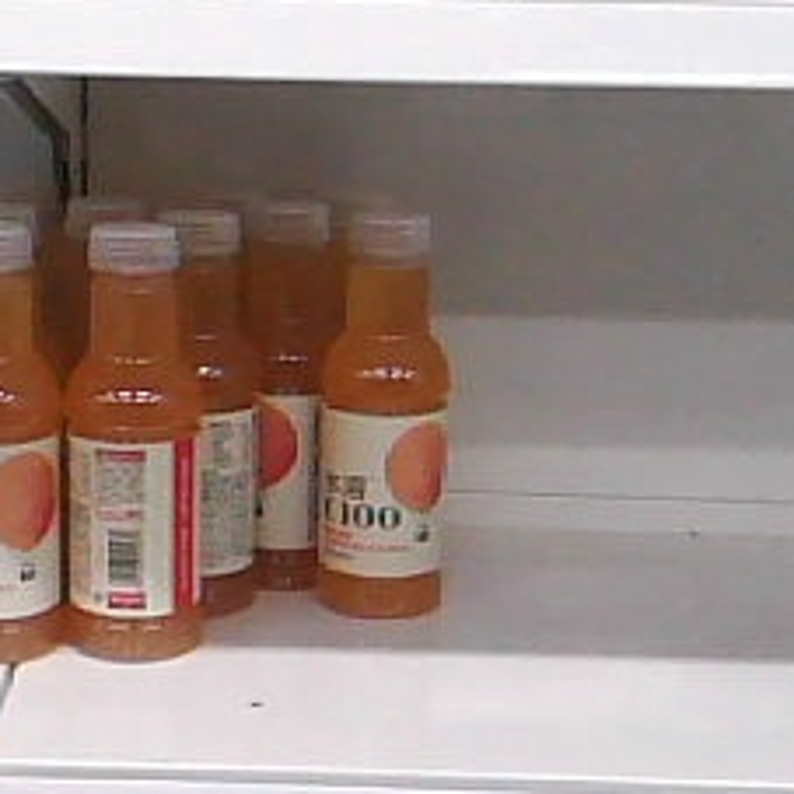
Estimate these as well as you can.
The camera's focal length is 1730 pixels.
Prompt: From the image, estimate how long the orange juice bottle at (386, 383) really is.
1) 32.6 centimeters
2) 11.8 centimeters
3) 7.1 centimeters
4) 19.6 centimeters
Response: 4

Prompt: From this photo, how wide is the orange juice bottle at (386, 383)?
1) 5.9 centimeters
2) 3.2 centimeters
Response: 1

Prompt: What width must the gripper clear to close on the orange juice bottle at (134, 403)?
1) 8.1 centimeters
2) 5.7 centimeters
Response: 2

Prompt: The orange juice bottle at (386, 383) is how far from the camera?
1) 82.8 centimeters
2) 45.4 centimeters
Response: 1

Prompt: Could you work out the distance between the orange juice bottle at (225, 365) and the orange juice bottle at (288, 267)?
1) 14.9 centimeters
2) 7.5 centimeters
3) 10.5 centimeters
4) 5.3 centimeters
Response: 2

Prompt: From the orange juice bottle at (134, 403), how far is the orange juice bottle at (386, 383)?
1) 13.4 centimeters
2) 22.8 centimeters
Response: 1

